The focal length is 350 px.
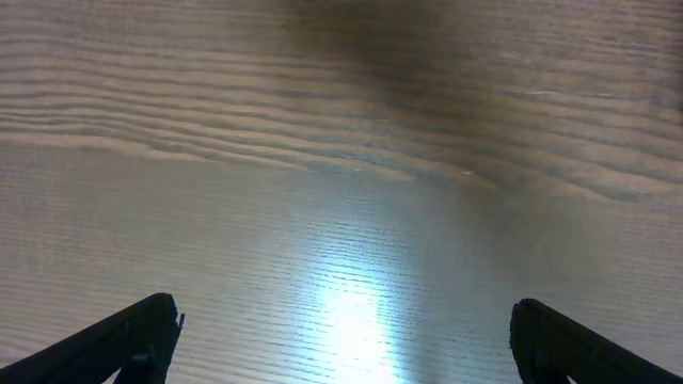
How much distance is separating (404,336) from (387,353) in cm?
2.0

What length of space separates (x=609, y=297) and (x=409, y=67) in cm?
22.6

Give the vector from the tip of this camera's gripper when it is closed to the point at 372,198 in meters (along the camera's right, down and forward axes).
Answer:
(0.022, -0.029, 0.165)

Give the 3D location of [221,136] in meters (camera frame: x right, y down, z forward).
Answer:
(-0.094, -0.043, 0.263)

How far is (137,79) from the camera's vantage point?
263 millimetres

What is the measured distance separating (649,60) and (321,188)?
24.6cm

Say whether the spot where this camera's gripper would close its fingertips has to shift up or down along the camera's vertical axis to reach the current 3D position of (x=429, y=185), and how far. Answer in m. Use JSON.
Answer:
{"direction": "up", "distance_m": 0.039}

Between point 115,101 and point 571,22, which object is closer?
point 571,22

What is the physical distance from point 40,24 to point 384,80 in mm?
268

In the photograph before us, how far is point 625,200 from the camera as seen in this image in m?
0.248

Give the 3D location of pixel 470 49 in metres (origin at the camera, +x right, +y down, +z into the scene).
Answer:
(0.089, -0.102, 0.246)

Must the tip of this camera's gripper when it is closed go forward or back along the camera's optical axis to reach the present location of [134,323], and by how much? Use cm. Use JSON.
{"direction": "back", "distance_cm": 1.8}

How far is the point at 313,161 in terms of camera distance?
26.1cm

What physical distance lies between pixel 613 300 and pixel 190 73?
0.360m

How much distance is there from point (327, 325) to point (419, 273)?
8.4cm

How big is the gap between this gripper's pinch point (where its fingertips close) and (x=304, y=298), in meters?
0.185

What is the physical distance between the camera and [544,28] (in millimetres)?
241

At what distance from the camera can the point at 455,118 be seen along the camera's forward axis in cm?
25.1

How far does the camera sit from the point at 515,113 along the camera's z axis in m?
0.248

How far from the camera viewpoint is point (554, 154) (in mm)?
249

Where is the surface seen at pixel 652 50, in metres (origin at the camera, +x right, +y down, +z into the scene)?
(0.213, -0.098, 0.238)

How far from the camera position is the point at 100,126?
0.882ft

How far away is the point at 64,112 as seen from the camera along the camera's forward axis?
270 mm
